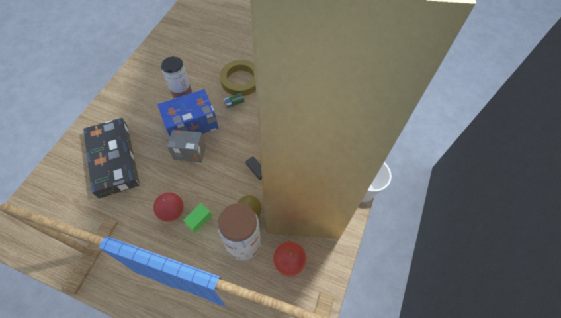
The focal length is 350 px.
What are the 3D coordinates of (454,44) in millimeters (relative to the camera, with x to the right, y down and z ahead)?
(1164, -762, 2332)

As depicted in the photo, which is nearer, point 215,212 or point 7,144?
point 215,212

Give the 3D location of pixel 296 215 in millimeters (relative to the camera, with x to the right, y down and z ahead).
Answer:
(29, 107, 662)

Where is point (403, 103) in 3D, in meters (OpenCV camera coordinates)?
(0.124, -0.057, 0.353)

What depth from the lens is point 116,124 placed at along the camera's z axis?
0.87 m

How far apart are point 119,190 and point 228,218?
13.04 inches

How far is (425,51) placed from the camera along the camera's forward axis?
29.3cm

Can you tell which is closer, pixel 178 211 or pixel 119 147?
pixel 178 211

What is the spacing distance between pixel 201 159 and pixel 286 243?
299mm

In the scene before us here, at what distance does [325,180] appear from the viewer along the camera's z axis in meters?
0.52

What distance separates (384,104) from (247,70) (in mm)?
704

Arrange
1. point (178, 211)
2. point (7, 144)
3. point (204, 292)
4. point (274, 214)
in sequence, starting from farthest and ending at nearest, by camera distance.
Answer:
point (7, 144) > point (178, 211) > point (274, 214) > point (204, 292)

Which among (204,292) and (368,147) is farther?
(204,292)

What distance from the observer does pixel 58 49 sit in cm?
225.1

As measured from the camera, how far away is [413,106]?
0.36 metres

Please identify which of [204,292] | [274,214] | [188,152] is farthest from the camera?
[188,152]

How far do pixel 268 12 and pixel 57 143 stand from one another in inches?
32.48

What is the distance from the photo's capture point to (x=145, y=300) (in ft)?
2.31

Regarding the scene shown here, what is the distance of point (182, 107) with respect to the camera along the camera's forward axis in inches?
33.52

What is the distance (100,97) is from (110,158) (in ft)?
0.76

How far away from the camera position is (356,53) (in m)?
0.30

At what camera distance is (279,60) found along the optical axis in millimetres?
314

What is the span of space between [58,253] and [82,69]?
5.838 feet
